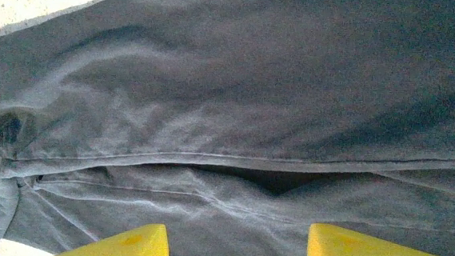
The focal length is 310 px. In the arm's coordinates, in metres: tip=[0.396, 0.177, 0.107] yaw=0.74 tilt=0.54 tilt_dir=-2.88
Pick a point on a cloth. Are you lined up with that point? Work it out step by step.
Cloth: pixel (285, 86)
Where the gripper would land: (311, 154)
Error right in the image: about -0.018 m
Error up in the image: about 0.034 m
Image right, in the arm's axes = (cos(yaw), sin(yaw)) = (cos(0.74), sin(0.74)) = (0.738, 0.674)
Image up, in the arm's axes = (-sin(yaw), cos(yaw)) = (-0.674, 0.738)
Move = error right * image right + error up * image up = -0.018 * (0.738, 0.674) + 0.034 * (-0.674, 0.738) = (-0.036, 0.013) m
Target = tip + move = (0.396, 0.177) + (-0.036, 0.013) = (0.360, 0.190) m
Length of the move = sqrt((-0.036)^2 + 0.013^2) = 0.038 m
Lined up (within 0.02 m)? 0.038 >= 0.02, so no
